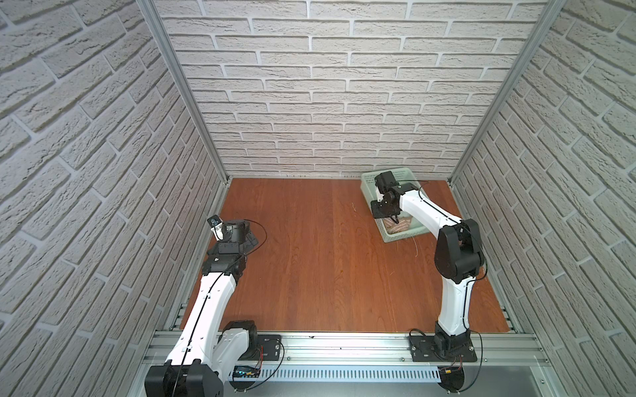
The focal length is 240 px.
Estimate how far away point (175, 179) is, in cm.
86.8
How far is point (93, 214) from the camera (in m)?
0.559
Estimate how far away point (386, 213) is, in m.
0.866
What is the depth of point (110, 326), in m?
0.616
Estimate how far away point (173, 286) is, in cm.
86.8
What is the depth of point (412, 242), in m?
1.001
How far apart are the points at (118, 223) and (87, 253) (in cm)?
9.9
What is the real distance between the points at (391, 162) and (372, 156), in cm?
11.2
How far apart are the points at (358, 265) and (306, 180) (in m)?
0.528
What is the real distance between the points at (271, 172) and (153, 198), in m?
0.574
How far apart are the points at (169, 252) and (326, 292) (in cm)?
57.3
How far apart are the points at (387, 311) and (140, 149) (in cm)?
93.1
